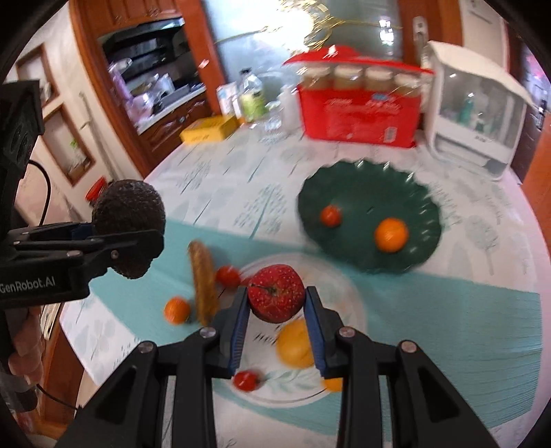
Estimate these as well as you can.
Find the depth of the spot at (259, 284).
A. 105 mm
B. 22 mm
C. 48 mm
A. 105 mm
Could you estimate how much farther the small tomato located at (227, 275) is from the camera than the yellow-orange fruit located at (295, 344)?
A. 53 mm
B. 87 mm
C. 143 mm
B. 87 mm
Compared to the red strawberry-like fruit located at (276, 293), how much farther from the lens is the small red fruit located at (246, 380)?
A. 86 mm
B. 48 mm
A. 86 mm
200 mm — is the red box located at (358, 114) closer than that to the camera?
A. No
B. Yes
A. No
Estimate how far from the lens the orange located at (176, 310) is.
A. 458 mm
B. 241 mm
B. 241 mm
Which is nearer to us in this shot, the green scalloped plate located at (413, 200) or the spot at (261, 294)?
A. the spot at (261, 294)
B. the green scalloped plate located at (413, 200)
A. the spot at (261, 294)
Out of the white plate located at (344, 286) and the small red-orange fruit located at (330, 215), which is closer in?
A. the small red-orange fruit
B. the white plate
B. the white plate
